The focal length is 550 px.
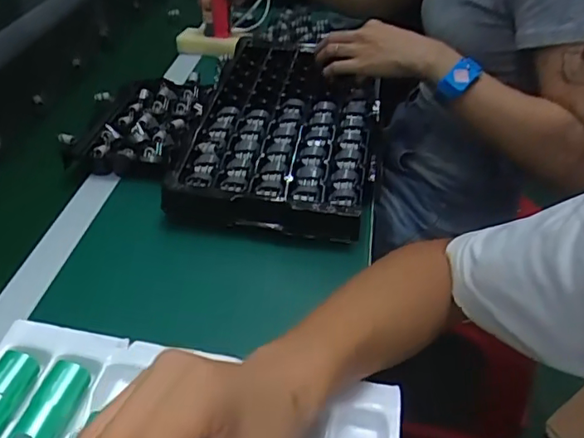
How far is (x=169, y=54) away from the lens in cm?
97.0

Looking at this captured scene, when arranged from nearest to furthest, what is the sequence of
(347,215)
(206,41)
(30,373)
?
(30,373)
(347,215)
(206,41)

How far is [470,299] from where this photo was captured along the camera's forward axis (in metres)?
0.433

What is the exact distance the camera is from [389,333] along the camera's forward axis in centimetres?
39.8

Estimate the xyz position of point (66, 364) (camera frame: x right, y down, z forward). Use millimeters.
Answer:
(-168, 109, 403)

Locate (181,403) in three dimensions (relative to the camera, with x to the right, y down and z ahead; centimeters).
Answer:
(-4.9, 8.2, 24.3)

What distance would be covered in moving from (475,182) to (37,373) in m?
0.625

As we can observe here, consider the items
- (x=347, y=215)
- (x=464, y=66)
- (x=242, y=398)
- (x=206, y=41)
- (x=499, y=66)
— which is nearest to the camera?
(x=242, y=398)

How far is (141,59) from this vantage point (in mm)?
970

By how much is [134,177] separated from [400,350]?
37.9 cm

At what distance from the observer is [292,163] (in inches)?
23.05

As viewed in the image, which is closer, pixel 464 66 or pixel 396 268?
pixel 396 268

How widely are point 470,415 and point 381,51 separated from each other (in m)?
0.690

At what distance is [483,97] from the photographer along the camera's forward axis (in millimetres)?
599

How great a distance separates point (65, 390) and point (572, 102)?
1.813 feet

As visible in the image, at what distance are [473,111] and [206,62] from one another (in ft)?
1.408

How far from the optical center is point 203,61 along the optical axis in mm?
852

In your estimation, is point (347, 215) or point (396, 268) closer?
point (396, 268)

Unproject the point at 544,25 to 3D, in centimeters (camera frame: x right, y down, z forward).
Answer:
(25.3, -19.5, 57.2)

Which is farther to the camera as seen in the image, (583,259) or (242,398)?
(583,259)

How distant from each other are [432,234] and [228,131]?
1.162ft

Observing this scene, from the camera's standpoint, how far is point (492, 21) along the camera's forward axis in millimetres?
631

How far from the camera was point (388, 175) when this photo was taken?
32.60 inches
